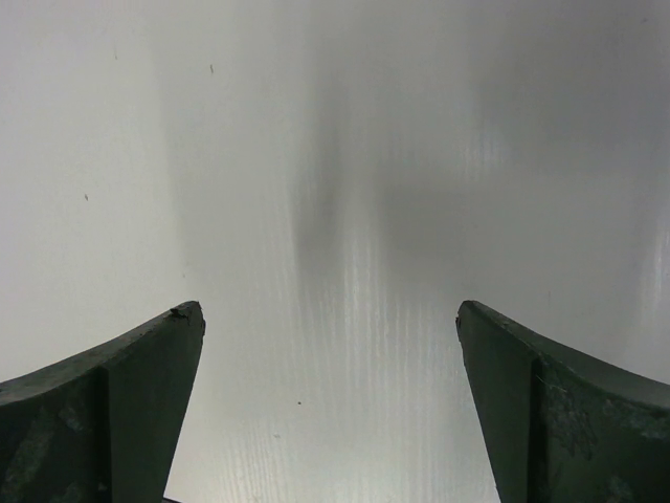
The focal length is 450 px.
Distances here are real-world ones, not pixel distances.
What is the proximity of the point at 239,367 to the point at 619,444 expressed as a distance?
0.708 ft

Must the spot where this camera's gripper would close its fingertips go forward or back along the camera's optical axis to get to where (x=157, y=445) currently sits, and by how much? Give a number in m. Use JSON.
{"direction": "back", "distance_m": 0.038}

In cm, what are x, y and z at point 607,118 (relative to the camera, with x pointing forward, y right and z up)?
(16.4, 9.9, 4.8)

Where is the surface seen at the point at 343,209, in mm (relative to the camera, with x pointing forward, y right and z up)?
(211, 4, 20)

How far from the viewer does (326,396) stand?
0.237 m

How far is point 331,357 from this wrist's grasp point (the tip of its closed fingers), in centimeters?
8.8

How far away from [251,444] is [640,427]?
0.239m

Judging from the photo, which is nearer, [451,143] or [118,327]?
[451,143]

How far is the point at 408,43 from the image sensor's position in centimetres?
18.6

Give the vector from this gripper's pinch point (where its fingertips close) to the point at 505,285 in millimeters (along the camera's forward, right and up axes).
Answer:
(41, 73, 6)

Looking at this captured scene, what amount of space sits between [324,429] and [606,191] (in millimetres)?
175

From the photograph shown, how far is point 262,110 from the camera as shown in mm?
217

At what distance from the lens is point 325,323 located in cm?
22.8

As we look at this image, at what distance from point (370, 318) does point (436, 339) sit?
0.032m

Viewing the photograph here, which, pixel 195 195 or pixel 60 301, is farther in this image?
pixel 60 301

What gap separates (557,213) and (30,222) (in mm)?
316

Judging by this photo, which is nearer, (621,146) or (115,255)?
(621,146)

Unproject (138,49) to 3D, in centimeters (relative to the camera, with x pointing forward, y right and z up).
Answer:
(23.7, -10.4, 10.6)

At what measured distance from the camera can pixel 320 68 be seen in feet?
0.662

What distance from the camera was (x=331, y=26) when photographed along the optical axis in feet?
0.644

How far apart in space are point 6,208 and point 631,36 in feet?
1.193

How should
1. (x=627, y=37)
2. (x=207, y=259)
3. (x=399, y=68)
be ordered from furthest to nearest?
(x=207, y=259), (x=399, y=68), (x=627, y=37)

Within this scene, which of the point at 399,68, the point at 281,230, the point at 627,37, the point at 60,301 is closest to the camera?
the point at 627,37

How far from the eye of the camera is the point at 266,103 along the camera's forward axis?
0.707 ft

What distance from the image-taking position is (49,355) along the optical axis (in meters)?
0.320

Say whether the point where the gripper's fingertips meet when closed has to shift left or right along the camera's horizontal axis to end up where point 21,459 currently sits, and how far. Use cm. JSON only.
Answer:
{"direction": "left", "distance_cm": 4.3}

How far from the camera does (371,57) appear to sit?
0.192 meters
